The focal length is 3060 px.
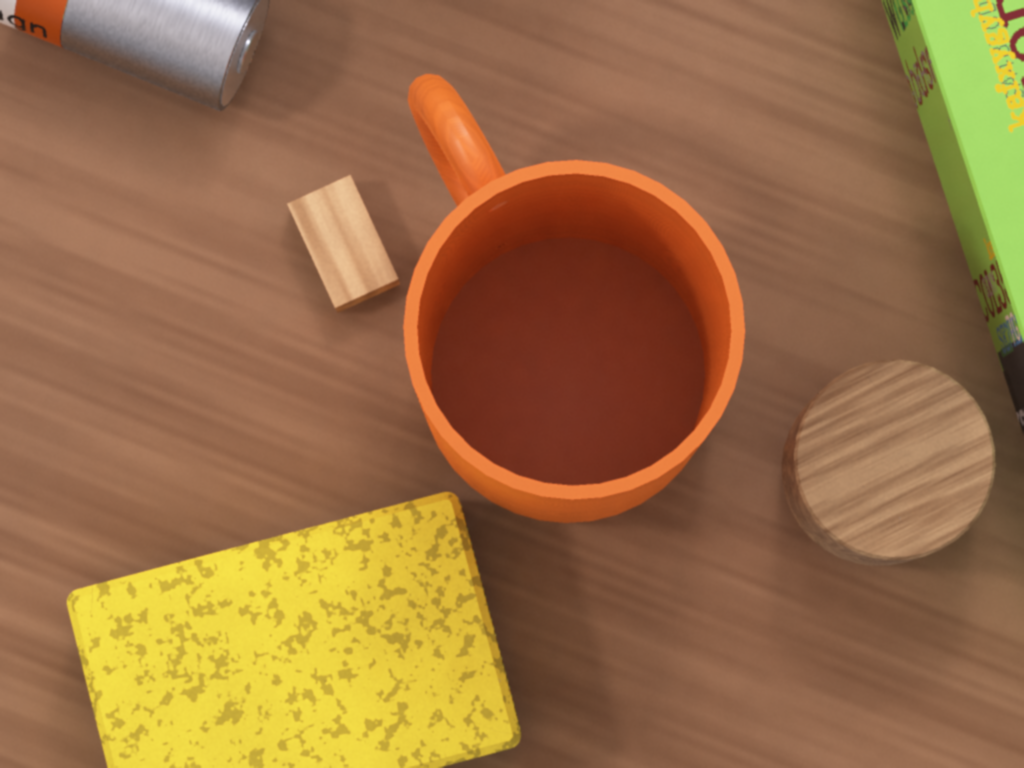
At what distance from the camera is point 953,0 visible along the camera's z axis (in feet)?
2.456

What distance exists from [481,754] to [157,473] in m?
0.113

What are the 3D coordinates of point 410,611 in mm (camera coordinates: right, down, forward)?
(-25, 55, 743)

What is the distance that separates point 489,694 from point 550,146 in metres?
0.145

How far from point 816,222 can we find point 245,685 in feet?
0.616

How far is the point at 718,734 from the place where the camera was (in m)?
0.773

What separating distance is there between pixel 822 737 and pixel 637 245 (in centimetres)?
13.3

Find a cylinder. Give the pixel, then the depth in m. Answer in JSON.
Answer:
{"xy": [888, 463], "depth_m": 0.741}

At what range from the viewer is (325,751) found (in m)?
0.740

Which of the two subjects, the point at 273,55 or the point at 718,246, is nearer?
the point at 718,246

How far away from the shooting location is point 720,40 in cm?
79.0

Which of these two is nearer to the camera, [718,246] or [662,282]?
[718,246]

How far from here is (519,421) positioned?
77.6 cm

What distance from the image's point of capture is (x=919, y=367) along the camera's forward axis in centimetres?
74.3

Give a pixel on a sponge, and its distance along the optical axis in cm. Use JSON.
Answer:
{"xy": [303, 651], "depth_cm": 74.2}

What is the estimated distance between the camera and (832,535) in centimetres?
74.0

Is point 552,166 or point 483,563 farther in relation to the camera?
point 483,563

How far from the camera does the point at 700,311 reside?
75.3cm

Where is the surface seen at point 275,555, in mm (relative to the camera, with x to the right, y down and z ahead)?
(-58, 42, 744)
